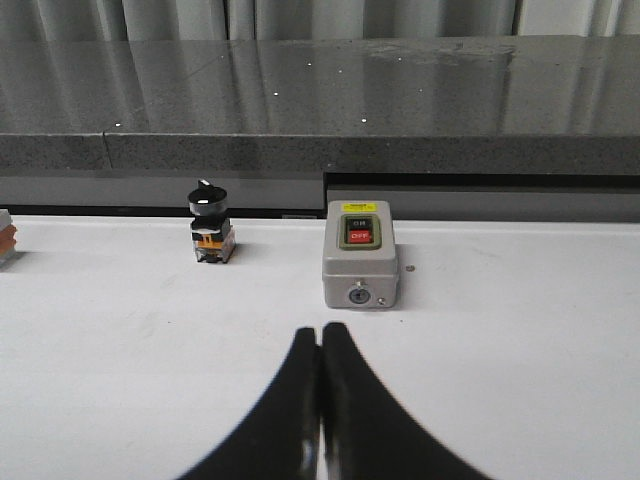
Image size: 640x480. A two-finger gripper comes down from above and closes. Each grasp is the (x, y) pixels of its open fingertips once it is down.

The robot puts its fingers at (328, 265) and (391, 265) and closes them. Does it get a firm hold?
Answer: No

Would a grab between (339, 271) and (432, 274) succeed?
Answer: No

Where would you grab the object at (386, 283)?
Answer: [[313, 256], [406, 256]]

